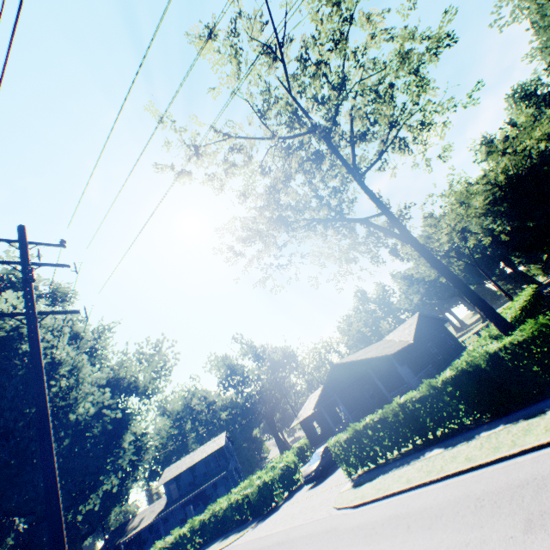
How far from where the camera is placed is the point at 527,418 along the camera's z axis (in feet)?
30.6

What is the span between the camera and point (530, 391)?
10445 mm

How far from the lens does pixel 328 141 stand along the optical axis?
15.8 metres

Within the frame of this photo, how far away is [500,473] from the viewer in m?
7.58

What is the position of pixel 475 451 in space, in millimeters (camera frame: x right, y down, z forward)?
(6847, 6026, 9383)

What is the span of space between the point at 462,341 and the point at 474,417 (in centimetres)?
4042

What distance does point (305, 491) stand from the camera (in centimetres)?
2077

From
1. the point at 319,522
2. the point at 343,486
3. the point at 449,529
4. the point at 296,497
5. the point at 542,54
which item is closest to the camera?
the point at 449,529

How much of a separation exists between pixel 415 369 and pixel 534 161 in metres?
33.7

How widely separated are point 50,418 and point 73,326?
938 inches

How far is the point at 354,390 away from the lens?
102 ft

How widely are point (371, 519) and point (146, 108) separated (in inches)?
859

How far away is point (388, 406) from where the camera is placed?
49.0ft

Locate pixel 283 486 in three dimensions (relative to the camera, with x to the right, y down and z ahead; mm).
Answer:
(705, 18295, 23750)

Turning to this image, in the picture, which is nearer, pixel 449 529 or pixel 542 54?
pixel 449 529

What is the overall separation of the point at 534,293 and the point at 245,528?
4389 cm

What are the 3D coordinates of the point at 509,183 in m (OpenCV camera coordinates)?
(31.56, -12.33, 37.06)

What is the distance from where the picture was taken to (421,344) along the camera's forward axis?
27062mm

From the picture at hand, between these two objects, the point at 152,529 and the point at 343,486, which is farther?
the point at 152,529

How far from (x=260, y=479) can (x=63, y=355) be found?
60.6 feet

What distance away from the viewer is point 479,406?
451 inches

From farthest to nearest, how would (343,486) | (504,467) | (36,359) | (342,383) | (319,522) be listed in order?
(342,383) → (343,486) → (319,522) → (504,467) → (36,359)

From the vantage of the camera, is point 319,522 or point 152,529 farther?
point 152,529
